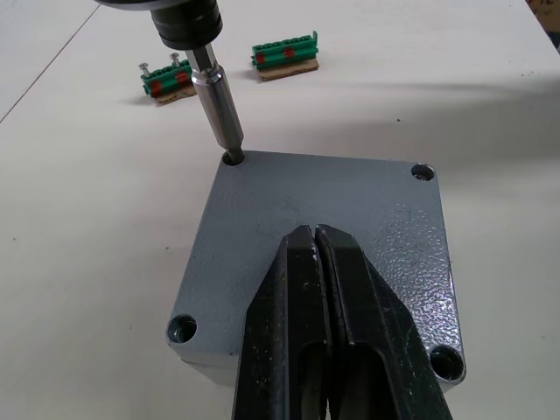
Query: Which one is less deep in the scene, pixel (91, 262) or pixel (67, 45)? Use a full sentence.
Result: Of pixel (91, 262) and pixel (67, 45), the camera is closer to pixel (91, 262).
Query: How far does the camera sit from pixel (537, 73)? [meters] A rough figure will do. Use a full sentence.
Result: The camera sees pixel (537, 73) at a depth of 0.24 metres.
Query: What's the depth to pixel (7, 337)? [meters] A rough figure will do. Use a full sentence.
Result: From the lens, pixel (7, 337) is about 0.15 metres away.
